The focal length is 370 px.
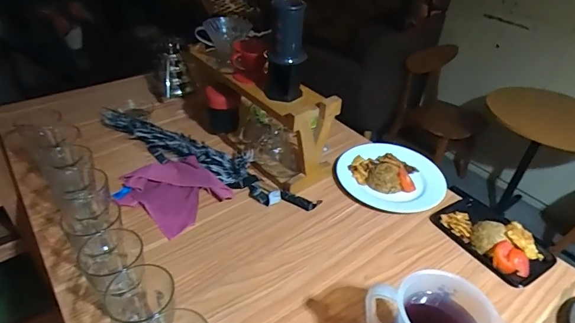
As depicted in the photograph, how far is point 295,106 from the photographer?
0.79m

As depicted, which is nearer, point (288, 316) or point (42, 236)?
point (288, 316)

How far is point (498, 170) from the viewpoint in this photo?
2592mm

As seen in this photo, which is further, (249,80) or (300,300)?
(249,80)

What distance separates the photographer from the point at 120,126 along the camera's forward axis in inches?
39.37

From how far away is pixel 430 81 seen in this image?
100.92 inches

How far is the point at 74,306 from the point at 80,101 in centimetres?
69.2

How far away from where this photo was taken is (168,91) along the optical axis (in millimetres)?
1163

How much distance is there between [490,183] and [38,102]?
8.733ft

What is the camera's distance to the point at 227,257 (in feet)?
2.33

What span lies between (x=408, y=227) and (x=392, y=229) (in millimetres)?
37

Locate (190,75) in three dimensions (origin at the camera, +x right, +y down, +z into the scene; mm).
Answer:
(-304, -269, 1171)

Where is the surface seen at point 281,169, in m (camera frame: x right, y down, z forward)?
(-0.015, 0.019, 0.902)

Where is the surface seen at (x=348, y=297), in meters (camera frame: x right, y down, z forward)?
(0.107, 0.239, 0.655)

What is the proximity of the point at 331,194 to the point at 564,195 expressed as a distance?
6.698 feet

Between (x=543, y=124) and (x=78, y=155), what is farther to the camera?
(x=543, y=124)

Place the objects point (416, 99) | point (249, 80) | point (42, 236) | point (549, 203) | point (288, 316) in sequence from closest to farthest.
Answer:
point (288, 316), point (42, 236), point (249, 80), point (549, 203), point (416, 99)

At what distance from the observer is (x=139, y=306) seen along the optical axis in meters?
0.57

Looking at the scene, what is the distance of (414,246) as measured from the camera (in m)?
0.76

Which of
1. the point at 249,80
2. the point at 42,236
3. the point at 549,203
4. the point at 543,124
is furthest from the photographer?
the point at 549,203

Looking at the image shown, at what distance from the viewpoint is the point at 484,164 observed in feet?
8.61

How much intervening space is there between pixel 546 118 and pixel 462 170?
0.89 m

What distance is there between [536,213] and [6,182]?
2.63 meters
